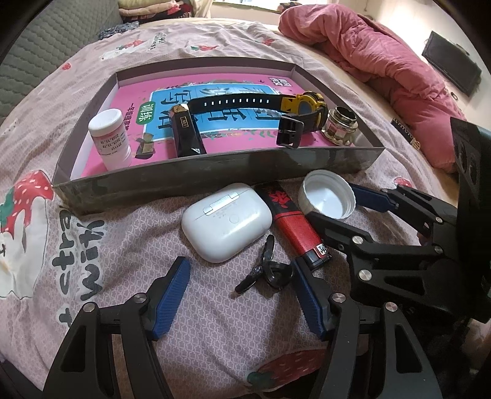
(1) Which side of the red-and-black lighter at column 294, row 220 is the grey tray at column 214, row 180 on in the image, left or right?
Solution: left
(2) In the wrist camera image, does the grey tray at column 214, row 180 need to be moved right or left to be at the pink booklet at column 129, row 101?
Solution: left
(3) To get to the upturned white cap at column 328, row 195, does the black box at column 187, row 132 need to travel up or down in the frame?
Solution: down
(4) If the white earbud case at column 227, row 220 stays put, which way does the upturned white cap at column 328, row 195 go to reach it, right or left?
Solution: left
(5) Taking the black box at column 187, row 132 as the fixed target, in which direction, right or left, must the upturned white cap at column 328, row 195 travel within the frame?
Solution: left
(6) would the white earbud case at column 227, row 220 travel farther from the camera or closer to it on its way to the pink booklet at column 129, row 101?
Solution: farther
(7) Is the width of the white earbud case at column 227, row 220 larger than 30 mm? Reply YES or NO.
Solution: YES
